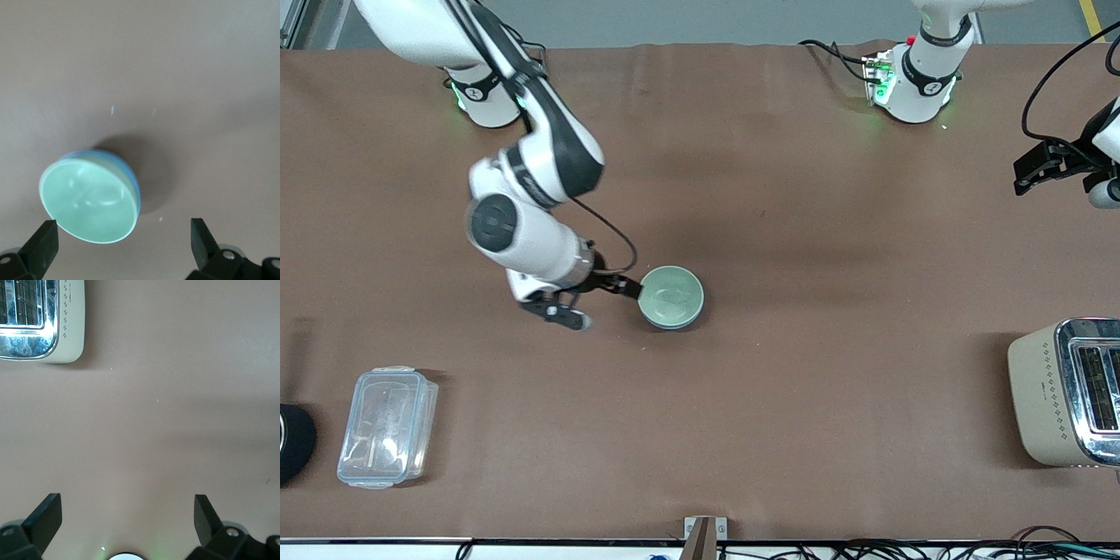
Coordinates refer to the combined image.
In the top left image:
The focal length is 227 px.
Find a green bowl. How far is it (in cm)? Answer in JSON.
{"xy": [90, 202], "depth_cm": 33.3}
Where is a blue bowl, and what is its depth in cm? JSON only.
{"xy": [131, 173], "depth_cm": 29.8}
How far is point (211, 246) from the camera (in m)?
0.114
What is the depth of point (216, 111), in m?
0.288
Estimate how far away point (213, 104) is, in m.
0.286
